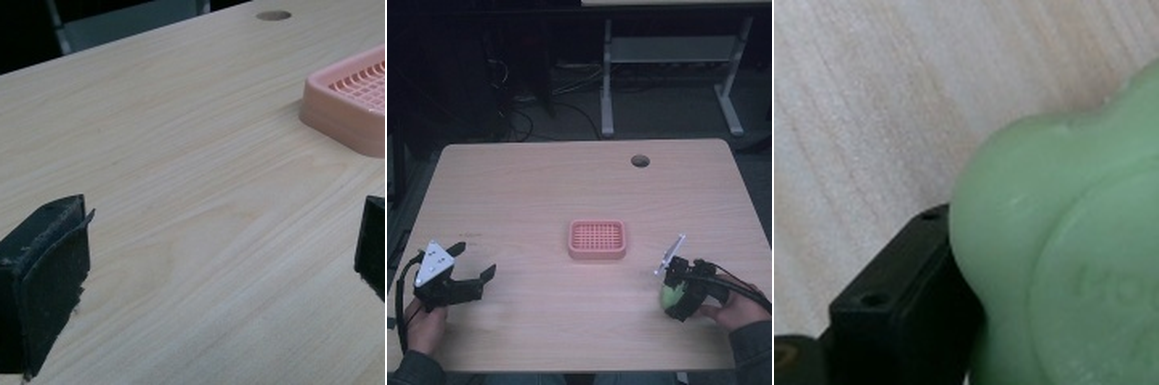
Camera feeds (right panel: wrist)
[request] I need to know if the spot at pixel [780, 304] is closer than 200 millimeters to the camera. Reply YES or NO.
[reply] YES
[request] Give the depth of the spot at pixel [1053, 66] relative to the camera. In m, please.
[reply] 0.10 meters
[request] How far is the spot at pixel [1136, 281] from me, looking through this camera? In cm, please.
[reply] 6 centimeters
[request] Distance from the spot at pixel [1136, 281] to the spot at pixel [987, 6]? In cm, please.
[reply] 6 centimeters
